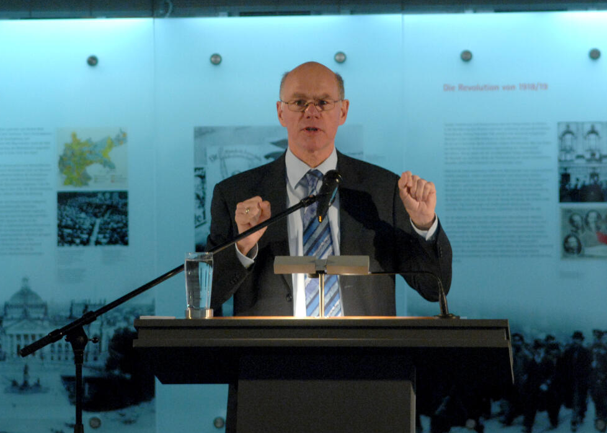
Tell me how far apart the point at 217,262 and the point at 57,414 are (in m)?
5.31

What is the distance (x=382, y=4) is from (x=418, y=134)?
0.84 meters

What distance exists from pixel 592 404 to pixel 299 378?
640 cm

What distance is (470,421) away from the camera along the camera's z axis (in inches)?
395

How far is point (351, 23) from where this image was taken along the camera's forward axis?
33.8 ft

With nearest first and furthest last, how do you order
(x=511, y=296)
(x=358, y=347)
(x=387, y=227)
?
(x=358, y=347) < (x=387, y=227) < (x=511, y=296)

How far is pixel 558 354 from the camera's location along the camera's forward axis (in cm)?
997

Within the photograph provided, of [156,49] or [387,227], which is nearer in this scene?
[387,227]

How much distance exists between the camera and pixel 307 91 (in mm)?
5911

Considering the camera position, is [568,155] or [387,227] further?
[568,155]

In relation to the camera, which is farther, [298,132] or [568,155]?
[568,155]

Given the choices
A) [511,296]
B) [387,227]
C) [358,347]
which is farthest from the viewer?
[511,296]

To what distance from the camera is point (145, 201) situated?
10.4 metres

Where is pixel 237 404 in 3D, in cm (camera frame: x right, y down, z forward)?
(-16, 45, 403)

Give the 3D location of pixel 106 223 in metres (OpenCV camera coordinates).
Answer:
(-1.23, 0.04, 10.40)

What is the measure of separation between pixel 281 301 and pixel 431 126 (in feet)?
15.8

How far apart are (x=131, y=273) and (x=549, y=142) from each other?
269 cm

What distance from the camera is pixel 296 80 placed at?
19.5 ft

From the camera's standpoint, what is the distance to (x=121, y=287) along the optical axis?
10.3m

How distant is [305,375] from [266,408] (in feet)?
0.39

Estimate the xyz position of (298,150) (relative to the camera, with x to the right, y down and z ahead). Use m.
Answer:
(-0.02, -0.24, 6.11)

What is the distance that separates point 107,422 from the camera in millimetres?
10259

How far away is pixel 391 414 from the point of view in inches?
148
